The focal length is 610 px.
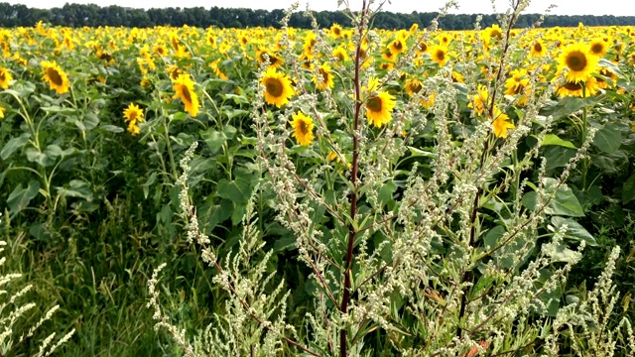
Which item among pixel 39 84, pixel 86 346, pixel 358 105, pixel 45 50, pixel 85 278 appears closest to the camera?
pixel 358 105

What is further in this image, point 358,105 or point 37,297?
point 37,297

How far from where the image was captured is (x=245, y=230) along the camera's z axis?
69.5 inches

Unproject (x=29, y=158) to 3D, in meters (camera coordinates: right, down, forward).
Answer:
(-2.07, -0.15, 4.35)

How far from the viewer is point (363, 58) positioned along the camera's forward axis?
67.2 inches

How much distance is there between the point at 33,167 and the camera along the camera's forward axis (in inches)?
198

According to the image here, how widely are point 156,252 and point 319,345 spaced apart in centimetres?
222

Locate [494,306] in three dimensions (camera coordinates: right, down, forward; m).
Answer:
(0.54, 0.39, 1.83)

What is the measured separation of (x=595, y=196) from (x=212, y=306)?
2276 mm

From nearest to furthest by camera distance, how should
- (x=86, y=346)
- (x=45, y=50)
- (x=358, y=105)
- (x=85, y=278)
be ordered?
(x=358, y=105) → (x=86, y=346) → (x=85, y=278) → (x=45, y=50)

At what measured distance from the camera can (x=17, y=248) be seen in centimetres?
360

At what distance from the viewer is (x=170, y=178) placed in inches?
174

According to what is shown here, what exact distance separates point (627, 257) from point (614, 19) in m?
54.9

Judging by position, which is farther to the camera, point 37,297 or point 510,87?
point 510,87

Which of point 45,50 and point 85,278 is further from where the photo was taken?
point 45,50

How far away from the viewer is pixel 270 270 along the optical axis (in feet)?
10.9

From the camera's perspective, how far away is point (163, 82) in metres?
5.48

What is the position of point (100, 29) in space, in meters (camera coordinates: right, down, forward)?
(-6.01, -4.14, 16.80)

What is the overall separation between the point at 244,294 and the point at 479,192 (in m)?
0.96

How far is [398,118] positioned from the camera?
156 cm

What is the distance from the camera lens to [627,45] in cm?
793

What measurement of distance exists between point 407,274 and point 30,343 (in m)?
2.14

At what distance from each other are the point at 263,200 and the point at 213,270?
0.51 meters
